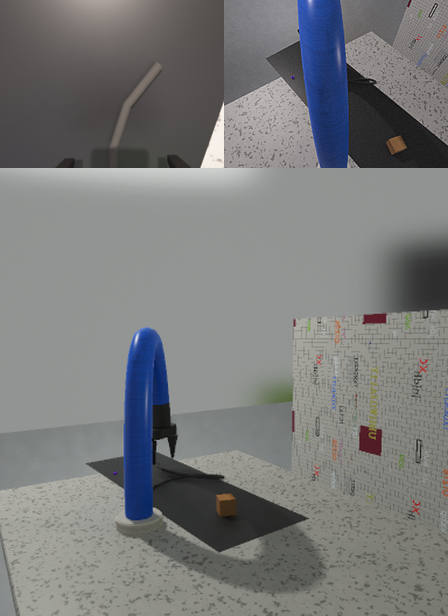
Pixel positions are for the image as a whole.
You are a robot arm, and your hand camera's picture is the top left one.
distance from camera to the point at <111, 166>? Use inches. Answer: It's about 5.4 in away.
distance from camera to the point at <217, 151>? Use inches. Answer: It's about 5.7 in away.
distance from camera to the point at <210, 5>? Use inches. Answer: It's about 5.0 in away.
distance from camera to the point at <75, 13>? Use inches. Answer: It's about 4.9 in away.
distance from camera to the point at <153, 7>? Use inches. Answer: It's about 5.0 in away.
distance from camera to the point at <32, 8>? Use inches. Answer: It's about 4.9 in away.
